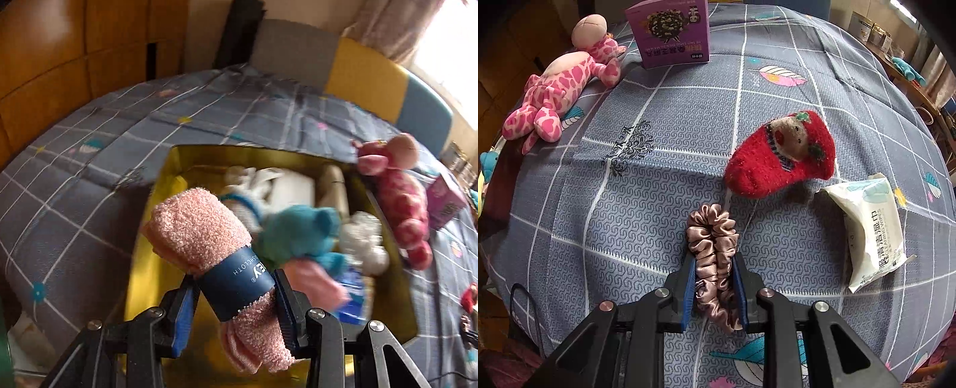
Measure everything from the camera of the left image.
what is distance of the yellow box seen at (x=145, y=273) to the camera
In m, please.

Approx. 0.168m

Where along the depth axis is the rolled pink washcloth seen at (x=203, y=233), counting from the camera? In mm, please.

Approx. 104mm

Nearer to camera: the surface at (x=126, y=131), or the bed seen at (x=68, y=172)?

The bed seen at (x=68, y=172)

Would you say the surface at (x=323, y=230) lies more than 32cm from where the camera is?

No

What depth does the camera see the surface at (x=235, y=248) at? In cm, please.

Approx. 10.4cm

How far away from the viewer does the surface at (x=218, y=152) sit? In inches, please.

Approx. 11.4in

